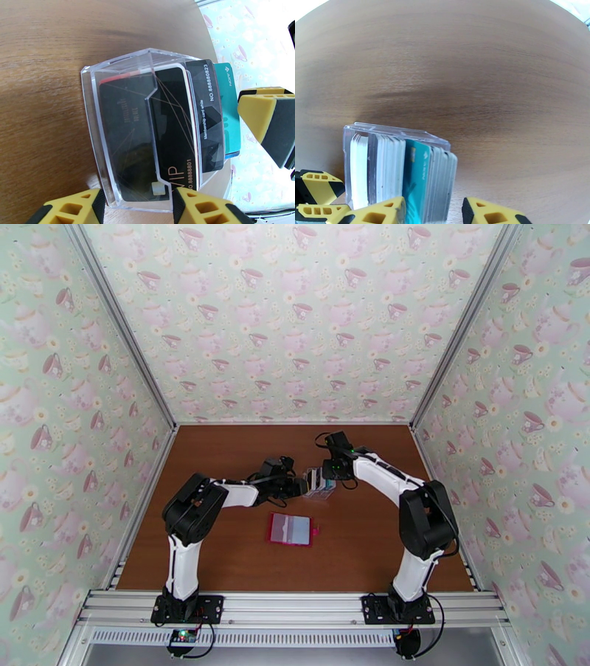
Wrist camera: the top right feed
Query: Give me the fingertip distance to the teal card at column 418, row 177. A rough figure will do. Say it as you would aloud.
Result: two centimetres
